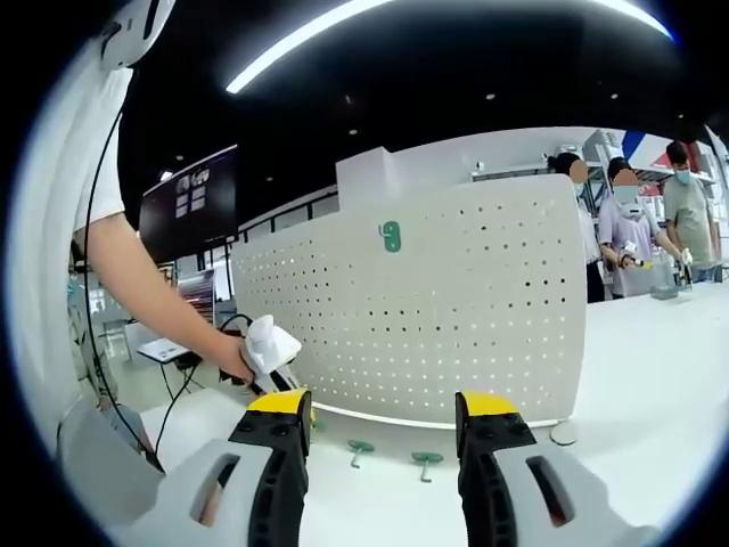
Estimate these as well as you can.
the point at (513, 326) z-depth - 284 millimeters
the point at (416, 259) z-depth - 334 millimeters
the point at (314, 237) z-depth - 407 millimeters
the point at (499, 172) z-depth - 1922 millimeters
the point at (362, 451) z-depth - 302 millimeters
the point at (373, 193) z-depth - 2852 millimeters
